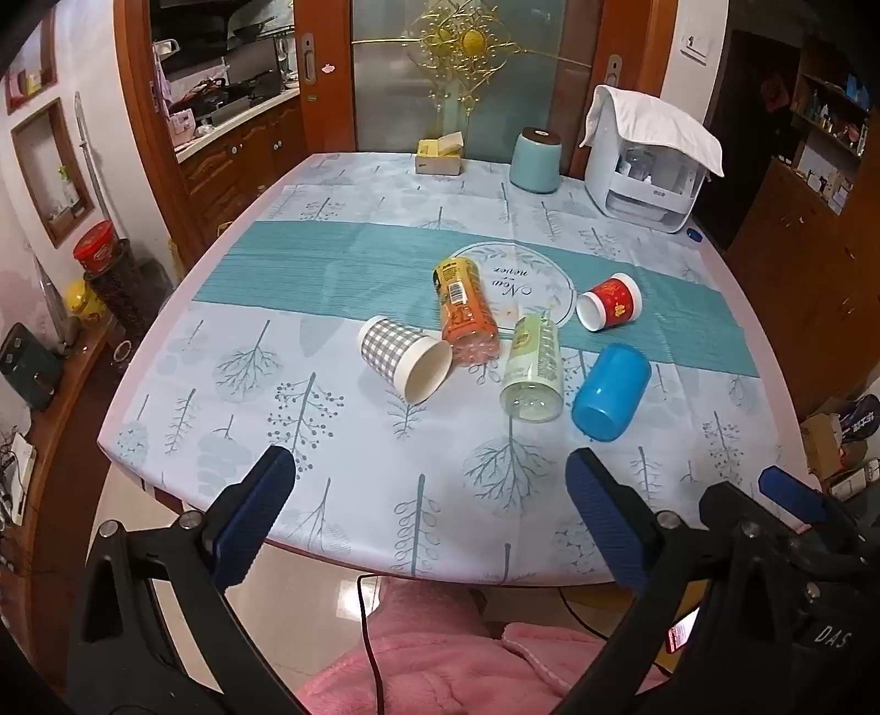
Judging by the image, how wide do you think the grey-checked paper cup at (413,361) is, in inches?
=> 2.3 inches
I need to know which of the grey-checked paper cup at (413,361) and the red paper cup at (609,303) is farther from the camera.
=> the red paper cup
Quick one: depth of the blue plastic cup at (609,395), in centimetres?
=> 31.7 centimetres
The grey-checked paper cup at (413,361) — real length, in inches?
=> 4.1 inches
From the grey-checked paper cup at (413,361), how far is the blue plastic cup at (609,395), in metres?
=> 0.206 metres
